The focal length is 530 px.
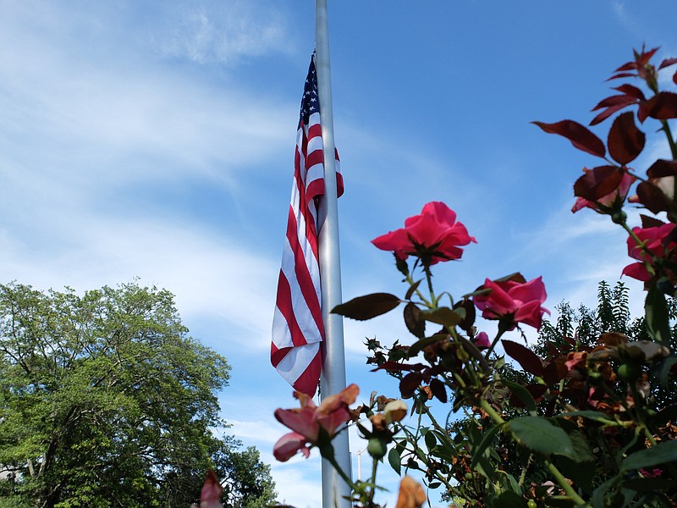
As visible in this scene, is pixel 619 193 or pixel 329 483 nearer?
pixel 619 193

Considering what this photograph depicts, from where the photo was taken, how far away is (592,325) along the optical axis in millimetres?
5379

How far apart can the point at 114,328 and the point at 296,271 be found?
1176cm

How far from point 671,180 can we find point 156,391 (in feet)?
46.6

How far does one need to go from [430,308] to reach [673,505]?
0.38 meters

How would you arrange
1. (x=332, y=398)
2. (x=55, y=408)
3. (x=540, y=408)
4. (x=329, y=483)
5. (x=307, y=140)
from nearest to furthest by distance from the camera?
(x=332, y=398)
(x=540, y=408)
(x=329, y=483)
(x=307, y=140)
(x=55, y=408)

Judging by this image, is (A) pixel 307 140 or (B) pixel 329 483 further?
(A) pixel 307 140

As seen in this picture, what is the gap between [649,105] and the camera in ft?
1.56

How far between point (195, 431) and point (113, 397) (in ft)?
7.41

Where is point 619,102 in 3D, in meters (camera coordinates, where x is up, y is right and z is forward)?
(0.15, 0.28, 0.52)

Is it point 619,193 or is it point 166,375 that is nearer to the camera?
point 619,193

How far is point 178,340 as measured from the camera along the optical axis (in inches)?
548

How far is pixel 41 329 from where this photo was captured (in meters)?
13.3

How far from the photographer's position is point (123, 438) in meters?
12.6

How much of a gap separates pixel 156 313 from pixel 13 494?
16.6 feet

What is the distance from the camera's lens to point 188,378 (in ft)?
45.0

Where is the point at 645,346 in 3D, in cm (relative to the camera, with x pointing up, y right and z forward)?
(-8, 28, 48)

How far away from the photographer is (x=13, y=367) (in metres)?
12.7

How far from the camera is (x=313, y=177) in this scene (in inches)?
128

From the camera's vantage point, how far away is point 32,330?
13.2m

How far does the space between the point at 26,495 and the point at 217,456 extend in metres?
5.07

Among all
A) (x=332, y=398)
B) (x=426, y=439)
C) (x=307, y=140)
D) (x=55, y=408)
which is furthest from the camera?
(x=55, y=408)

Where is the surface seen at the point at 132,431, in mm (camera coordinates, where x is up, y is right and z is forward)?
(-4123, -4792, 12242)
